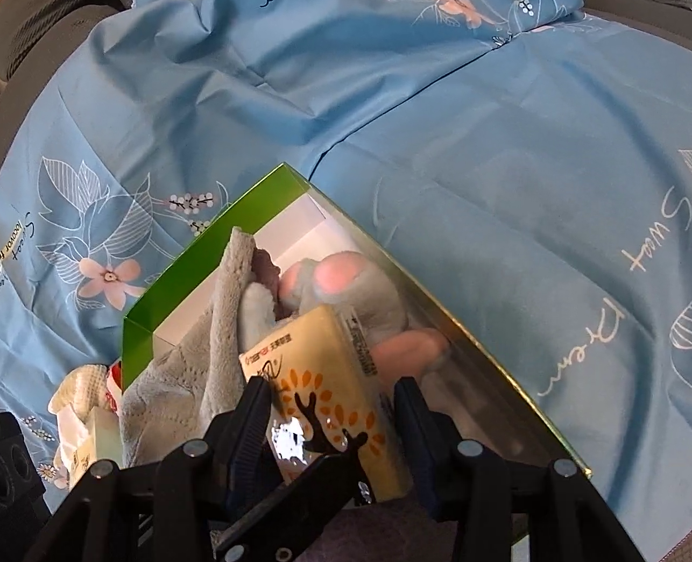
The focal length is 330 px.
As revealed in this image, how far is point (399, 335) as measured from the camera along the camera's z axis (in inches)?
5.74

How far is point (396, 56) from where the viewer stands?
0.327 metres

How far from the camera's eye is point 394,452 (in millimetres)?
95

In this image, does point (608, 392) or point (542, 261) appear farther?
point (542, 261)

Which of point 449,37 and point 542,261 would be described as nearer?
point 542,261

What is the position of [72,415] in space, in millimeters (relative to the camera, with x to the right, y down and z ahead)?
(-312, 148, 257)

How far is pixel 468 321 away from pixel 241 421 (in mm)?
145

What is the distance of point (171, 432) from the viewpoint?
142 millimetres

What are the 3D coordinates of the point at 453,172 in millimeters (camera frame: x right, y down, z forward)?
(85, -87, 244)

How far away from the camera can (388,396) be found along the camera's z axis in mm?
108

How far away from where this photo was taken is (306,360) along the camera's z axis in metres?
0.111

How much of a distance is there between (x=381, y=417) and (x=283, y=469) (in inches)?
1.68

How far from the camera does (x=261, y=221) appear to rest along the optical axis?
267 mm

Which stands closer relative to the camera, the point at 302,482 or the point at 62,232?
the point at 302,482

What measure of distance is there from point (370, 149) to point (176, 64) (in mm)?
257

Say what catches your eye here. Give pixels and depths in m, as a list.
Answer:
- plush toy (349, 284): 0.142 m
- blue sheet (494, 166): 0.222 m

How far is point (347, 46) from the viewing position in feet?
1.016

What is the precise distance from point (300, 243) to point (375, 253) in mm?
143
